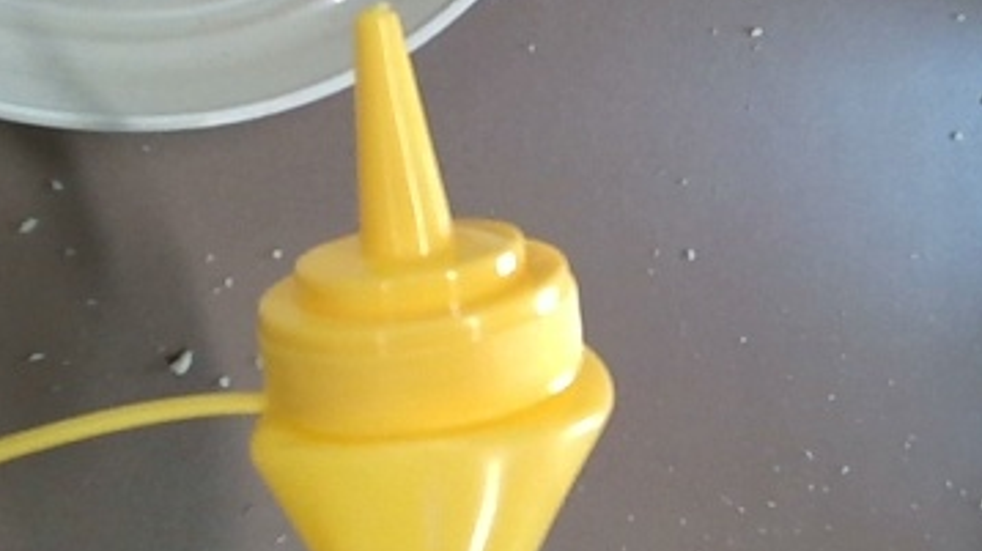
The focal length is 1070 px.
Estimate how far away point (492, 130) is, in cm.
26.5
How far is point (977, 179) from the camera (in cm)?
39.0
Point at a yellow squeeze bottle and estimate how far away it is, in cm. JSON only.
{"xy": [437, 396], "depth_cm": 11.5}
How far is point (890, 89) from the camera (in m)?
0.347
